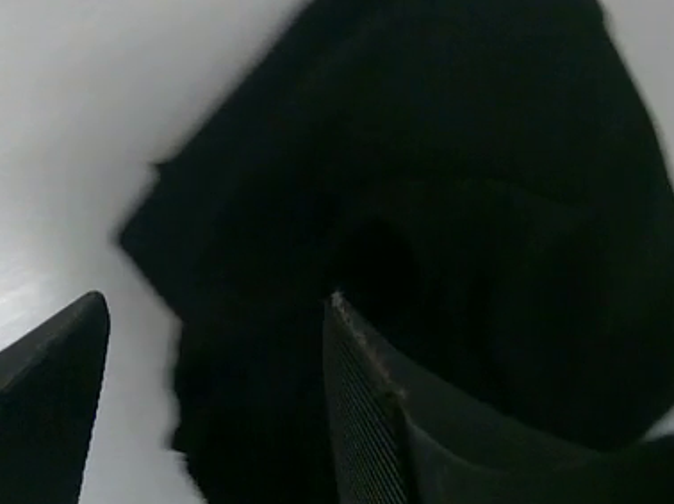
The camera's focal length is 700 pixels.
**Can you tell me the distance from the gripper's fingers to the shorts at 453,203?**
Approx. 8.0 in

